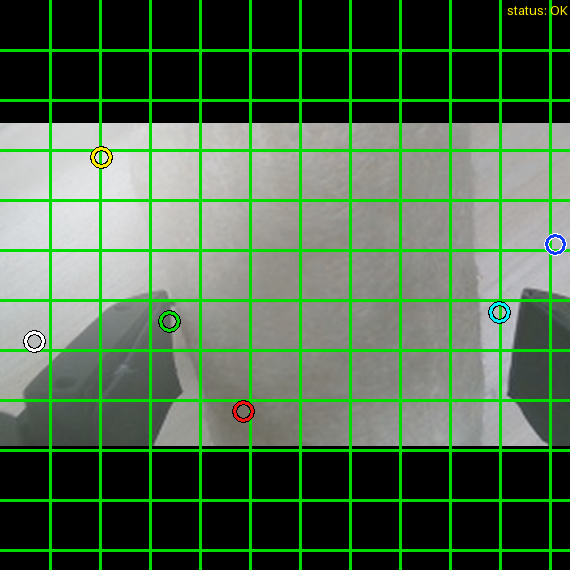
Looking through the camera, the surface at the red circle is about 0.074 m away.
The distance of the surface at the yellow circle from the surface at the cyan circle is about 0.123 m.
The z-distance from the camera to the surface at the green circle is 0.095 m.
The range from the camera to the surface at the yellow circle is 0.125 m.
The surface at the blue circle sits 0.148 m from the camera.
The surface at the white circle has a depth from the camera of 0.131 m.
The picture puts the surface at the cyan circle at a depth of 0.150 m.
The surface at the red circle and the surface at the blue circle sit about 0.121 m from each other.
